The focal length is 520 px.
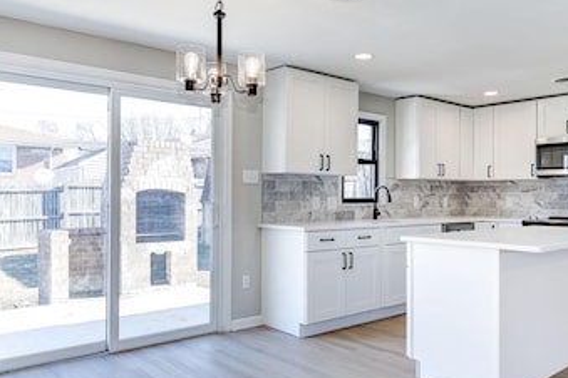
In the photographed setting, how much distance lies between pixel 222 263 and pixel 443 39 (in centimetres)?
256

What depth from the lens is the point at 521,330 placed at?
3.05 meters

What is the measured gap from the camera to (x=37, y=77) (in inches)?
146

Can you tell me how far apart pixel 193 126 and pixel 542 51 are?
9.53 ft

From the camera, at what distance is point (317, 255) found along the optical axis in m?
4.44

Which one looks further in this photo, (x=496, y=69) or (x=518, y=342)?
(x=496, y=69)

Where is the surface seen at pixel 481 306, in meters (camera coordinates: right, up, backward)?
(1.16, -0.69, -3.00)

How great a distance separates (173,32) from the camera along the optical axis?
381 centimetres

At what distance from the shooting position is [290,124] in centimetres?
466

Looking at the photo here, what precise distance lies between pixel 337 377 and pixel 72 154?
246cm

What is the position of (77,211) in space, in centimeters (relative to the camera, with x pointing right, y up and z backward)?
(-150, -17, -391)

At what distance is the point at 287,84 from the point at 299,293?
1836 mm

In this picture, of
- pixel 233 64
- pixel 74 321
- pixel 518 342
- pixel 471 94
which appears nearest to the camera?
pixel 518 342

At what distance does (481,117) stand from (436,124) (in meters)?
0.78

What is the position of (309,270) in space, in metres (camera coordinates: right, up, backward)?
(0.22, -0.69, -4.38)

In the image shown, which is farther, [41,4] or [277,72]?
[277,72]

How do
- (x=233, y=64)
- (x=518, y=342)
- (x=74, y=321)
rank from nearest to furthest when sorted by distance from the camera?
(x=518, y=342), (x=74, y=321), (x=233, y=64)

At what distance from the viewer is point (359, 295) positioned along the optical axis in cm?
478

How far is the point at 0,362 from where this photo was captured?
11.7 ft

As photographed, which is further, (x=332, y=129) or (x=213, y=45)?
(x=332, y=129)

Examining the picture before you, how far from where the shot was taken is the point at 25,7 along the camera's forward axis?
3367 mm

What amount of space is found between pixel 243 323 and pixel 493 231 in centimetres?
229

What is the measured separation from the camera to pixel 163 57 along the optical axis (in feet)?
14.0
